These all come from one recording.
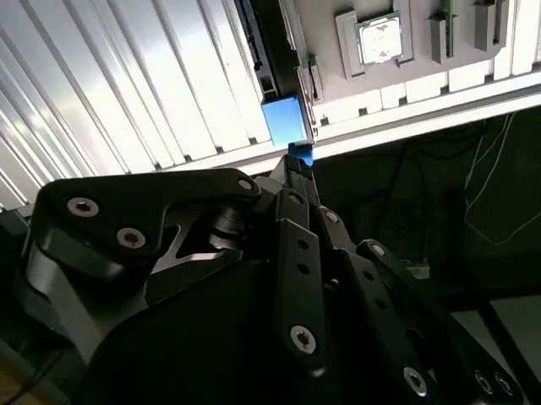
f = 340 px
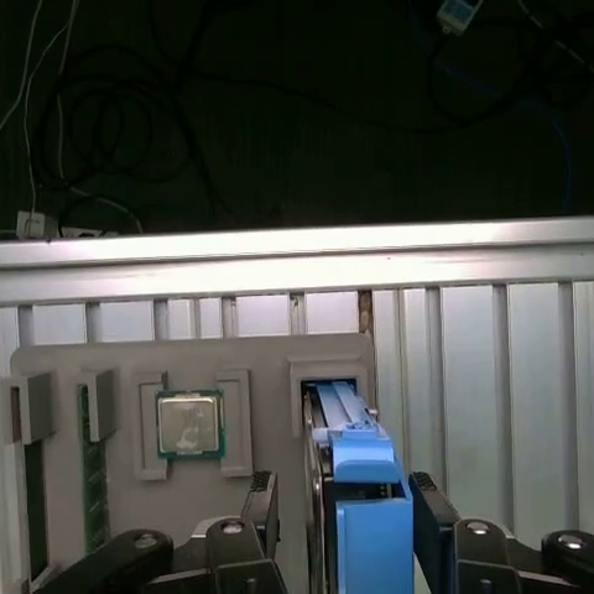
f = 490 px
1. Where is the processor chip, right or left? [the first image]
right
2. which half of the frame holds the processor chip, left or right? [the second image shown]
left
